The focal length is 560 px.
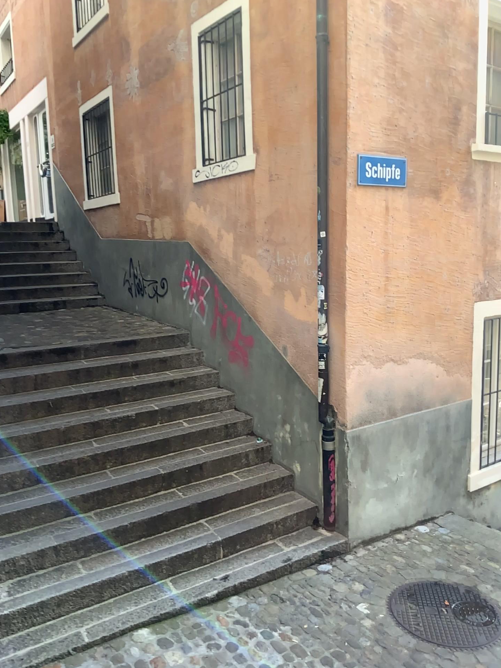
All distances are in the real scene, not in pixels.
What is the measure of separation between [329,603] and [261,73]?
13.4 feet

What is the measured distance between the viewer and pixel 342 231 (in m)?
4.04

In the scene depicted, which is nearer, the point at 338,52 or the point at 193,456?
the point at 338,52

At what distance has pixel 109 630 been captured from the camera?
3323 millimetres

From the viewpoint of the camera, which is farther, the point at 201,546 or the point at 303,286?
the point at 303,286

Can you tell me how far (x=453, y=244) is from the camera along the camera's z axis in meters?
4.74

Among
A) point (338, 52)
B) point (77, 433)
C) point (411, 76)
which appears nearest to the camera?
point (338, 52)

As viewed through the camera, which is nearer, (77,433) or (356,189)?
(356,189)

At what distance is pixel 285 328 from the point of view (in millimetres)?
4683

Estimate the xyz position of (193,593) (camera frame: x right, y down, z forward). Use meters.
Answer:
(-0.37, 1.71, 3.68)

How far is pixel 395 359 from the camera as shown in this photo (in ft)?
14.7

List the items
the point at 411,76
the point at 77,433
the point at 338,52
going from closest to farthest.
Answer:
the point at 338,52, the point at 411,76, the point at 77,433

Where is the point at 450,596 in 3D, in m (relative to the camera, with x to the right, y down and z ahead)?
(1.34, 1.75, 3.73)

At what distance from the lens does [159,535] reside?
159 inches

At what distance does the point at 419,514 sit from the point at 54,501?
9.87 ft

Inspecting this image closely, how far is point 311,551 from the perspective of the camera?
4178 mm

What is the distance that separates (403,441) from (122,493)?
229 cm

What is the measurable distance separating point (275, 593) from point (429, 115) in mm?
3729

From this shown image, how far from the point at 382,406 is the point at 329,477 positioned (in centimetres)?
70

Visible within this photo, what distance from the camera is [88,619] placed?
11.1ft

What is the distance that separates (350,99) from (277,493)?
310cm

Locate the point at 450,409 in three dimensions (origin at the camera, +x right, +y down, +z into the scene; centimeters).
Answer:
(178, 67, 495)

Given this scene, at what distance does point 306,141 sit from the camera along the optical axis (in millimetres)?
4246
